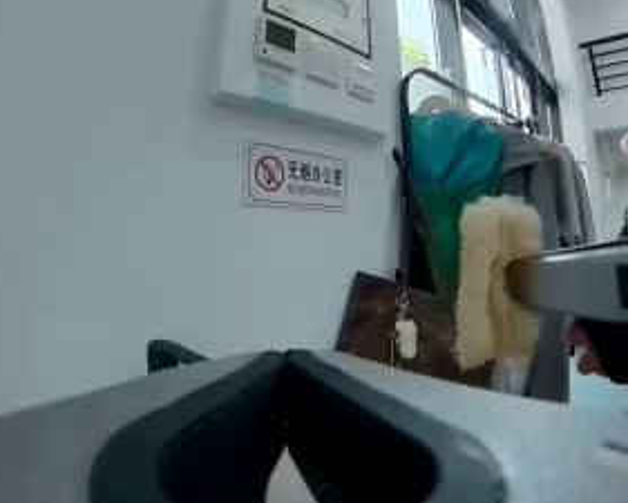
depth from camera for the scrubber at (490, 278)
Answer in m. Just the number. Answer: 0.175
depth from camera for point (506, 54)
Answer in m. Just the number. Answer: 2.234
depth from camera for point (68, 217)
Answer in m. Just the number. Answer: 0.392
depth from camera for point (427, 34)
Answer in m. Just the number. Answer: 1.580
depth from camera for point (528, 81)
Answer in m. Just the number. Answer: 2.672
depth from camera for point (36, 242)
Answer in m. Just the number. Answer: 0.368
